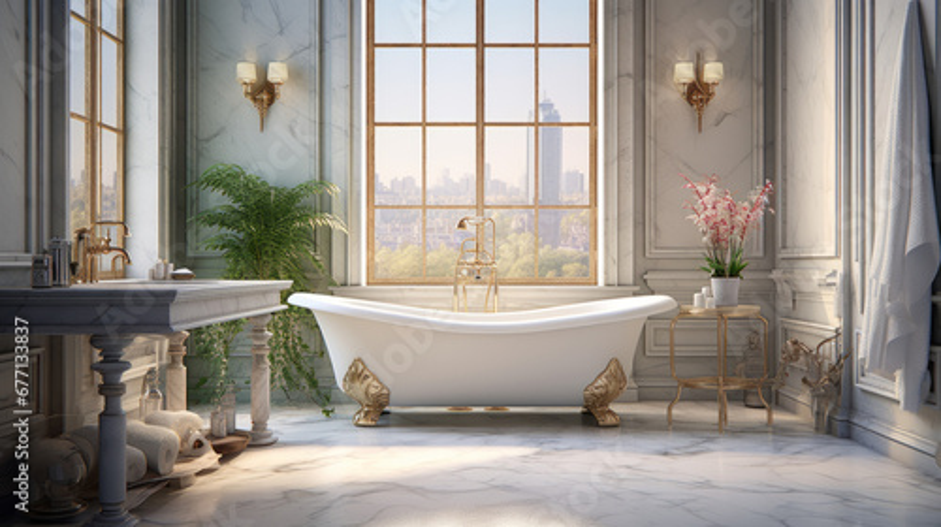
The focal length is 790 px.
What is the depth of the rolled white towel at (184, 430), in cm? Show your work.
Edges: (157, 410), (204, 454)
Real size ~ 24.7 cm
Apparent size = sqrt((204 - 157)**2 + (454 - 410)**2) = 64 px
Distance = focal length * real size / apparent size = 790 * 24.7 / 64 = 304.9 cm
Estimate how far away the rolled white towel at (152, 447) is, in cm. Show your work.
Edges: (154, 425), (154, 473)
Real size ~ 16.9 cm
Apparent size = 473 - 425 = 48 px
Distance = focal length * real size / apparent size = 790 * 16.9 / 48 = 278.1 cm
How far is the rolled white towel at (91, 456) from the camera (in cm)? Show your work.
Edges: (62, 435), (141, 479)
Real size ~ 28.4 cm
Apparent size = sqrt((141 - 62)**2 + (479 - 435)**2) = 90 px
Distance = focal length * real size / apparent size = 790 * 28.4 / 90 = 249.3 cm
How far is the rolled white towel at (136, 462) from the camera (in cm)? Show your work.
Edges: (130, 445), (131, 483)
Real size ~ 12.9 cm
Apparent size = sqrt((131 - 130)**2 + (483 - 445)**2) = 38 px
Distance = focal length * real size / apparent size = 790 * 12.9 / 38 = 268.2 cm
